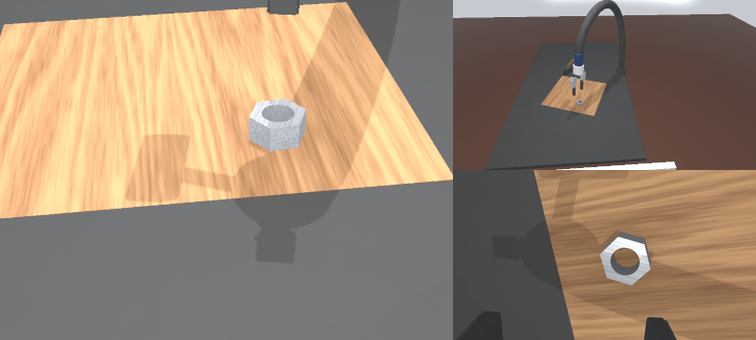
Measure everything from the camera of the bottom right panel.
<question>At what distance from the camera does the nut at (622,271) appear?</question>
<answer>around 0.213 meters</answer>
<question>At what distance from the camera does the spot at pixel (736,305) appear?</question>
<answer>around 0.215 meters</answer>
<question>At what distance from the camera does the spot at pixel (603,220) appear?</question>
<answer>around 0.214 meters</answer>
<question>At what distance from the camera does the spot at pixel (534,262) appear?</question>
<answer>around 0.241 meters</answer>
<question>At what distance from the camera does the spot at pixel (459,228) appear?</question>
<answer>around 0.245 meters</answer>
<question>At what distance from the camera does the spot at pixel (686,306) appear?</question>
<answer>around 0.224 meters</answer>
